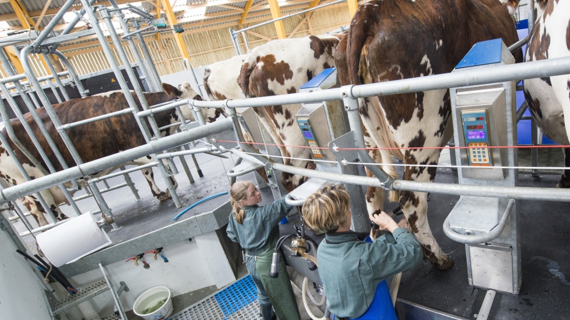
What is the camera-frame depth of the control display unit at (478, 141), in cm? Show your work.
Edge pixels: (474, 109), (480, 166)
Physical size across the view ≈ 27.6 cm
Apparent size = √((480 − 474)² + (166 − 109)²) = 57 px
Focal length ≈ 340 px
Distance from the camera = focal length × physical size / apparent size = 340 × 27.6 / 57 = 164.6 cm
